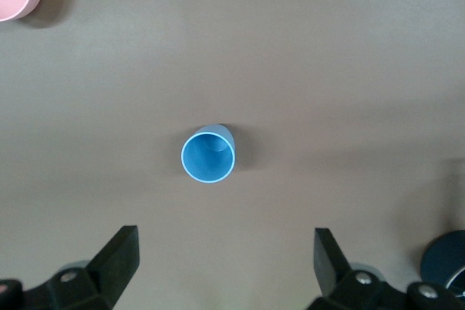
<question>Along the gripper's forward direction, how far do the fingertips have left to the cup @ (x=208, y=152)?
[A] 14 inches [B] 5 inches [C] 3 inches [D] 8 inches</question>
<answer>A</answer>
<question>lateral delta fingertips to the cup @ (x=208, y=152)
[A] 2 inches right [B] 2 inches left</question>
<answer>B</answer>
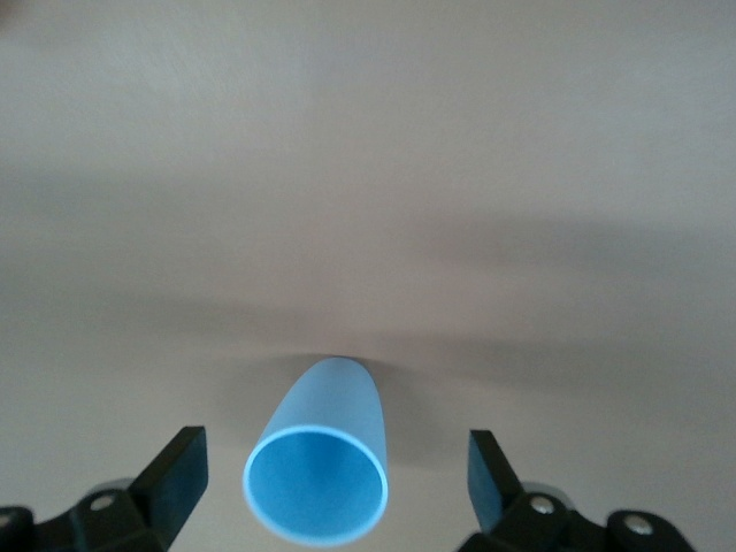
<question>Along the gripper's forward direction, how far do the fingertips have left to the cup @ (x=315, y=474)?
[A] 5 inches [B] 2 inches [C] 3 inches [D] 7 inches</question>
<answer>A</answer>
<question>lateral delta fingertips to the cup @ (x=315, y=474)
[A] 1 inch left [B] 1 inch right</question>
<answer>A</answer>
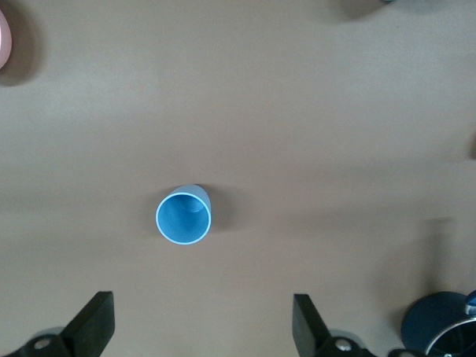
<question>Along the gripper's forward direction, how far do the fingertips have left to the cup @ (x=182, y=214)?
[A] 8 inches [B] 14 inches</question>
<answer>B</answer>
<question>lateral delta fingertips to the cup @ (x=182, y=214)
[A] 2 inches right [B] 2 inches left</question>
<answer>B</answer>
